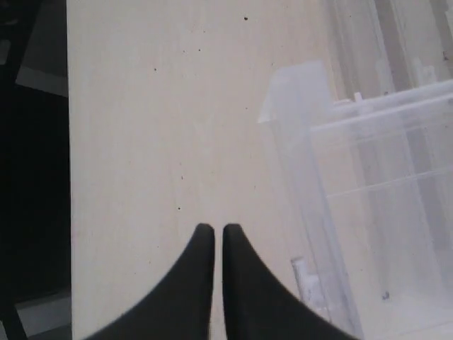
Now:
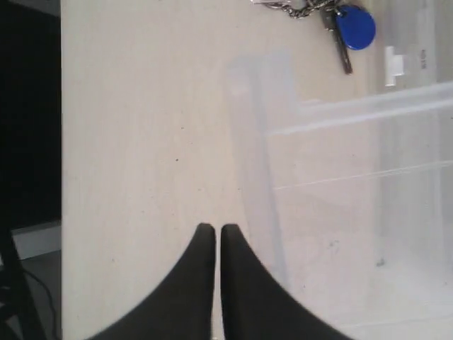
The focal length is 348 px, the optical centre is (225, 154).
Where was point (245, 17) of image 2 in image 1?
[236, 80]
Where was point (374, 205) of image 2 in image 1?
[373, 240]
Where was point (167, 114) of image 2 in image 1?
[172, 167]
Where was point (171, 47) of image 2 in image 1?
[173, 109]
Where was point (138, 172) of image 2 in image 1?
[147, 223]
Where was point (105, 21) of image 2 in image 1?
[115, 91]
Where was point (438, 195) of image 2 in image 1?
[431, 227]
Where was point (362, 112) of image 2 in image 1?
[349, 154]
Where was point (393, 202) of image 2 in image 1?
[391, 236]
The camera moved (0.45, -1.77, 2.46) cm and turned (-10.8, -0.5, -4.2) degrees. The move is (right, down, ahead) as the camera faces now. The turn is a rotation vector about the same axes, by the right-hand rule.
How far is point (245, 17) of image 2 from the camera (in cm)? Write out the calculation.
Same point in image 1: (236, 80)
Lens distortion: small
With the camera's turn undone = (236, 80) rotated by (10.8, 0.5, 4.2) degrees = (248, 9)
Shift in y = 9 - 17 = -8 px, too small to triangulate
Estimated depth ~ 29.3 cm
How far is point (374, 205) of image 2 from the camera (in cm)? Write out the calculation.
Same point in image 1: (373, 240)
Lens distortion: small
With the camera's turn undone = (373, 240) rotated by (10.8, 0.5, 4.2) degrees = (368, 183)
Shift in y = 183 - 205 = -22 px
Pixels from centre = 183 - 154 = 29 px
Depth = (focal length * move down - pixels from centre * move ahead) / shift = (348 * (-1.77) - 29 * 2.46) / (-22) = (-615.96 - 71.34) / (-22) = -687.3 / (-22) = 31.2 cm
